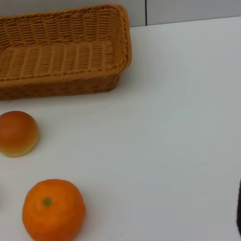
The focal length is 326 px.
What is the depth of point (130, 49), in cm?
51.8
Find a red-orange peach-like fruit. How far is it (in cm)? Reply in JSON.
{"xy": [14, 134], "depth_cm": 44.9}
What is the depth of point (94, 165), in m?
0.452
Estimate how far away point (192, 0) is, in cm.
63.2
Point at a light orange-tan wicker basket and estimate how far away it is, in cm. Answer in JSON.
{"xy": [39, 86], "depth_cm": 51.9}
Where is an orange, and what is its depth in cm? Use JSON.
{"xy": [54, 211], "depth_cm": 35.5}
